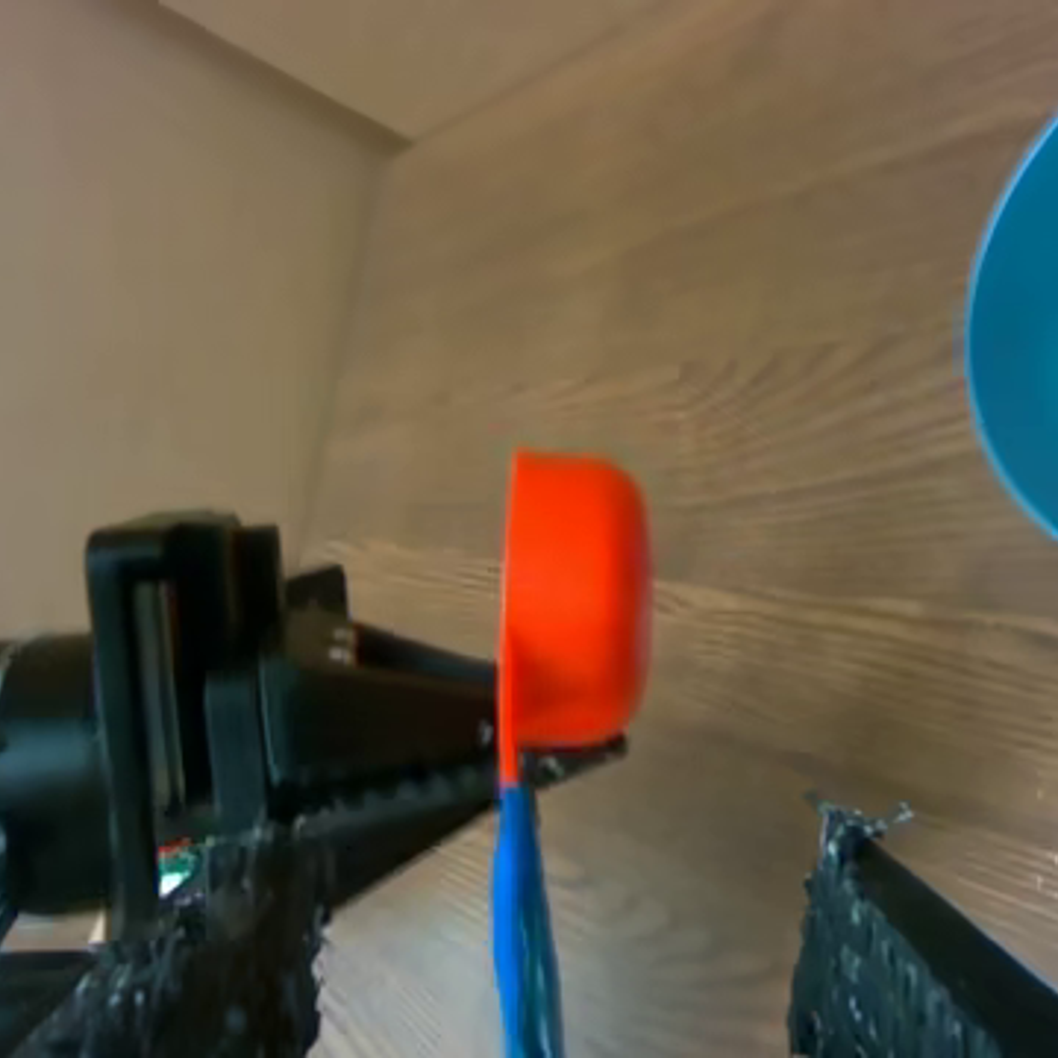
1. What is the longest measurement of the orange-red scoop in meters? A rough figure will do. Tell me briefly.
Physically, the orange-red scoop is about 0.06 metres in length.
